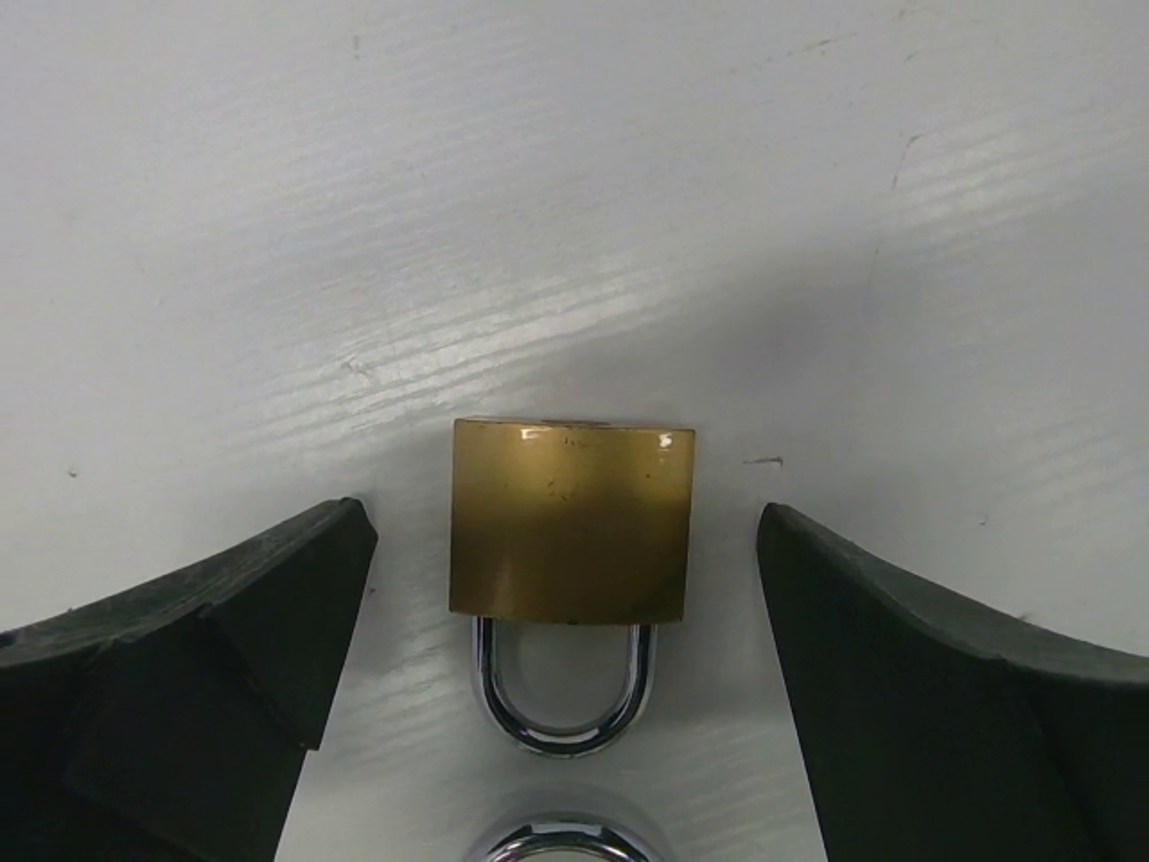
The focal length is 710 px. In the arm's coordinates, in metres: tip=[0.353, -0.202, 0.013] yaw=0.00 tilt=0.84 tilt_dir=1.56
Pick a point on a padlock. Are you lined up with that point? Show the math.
Padlock: pixel (568, 510)
Spot straight below the gripper: (560, 514)
Offset right in the image ≈ 0.002 m
Offset up in the image ≈ 0.002 m
Image right, in the arm's axes = (cos(yaw), sin(yaw)) = (cos(0.00), sin(0.00)) = (1.000, 0.000)
Image up, in the arm's axes = (-sin(yaw), cos(yaw)) = (0.000, 1.000)
Move = offset right × image right + offset up × image up = 0.002 × (1.000, 0.000) + 0.002 × (0.000, 1.000) = (0.002, 0.002) m
Target = tip + move = (0.353, -0.202) + (0.002, 0.002) = (0.355, -0.200) m
Length of the move = √(0.002² + 0.002²) = 0.003 m
Lined up (within 0.02 m)? 0.003 < 0.02, so yes
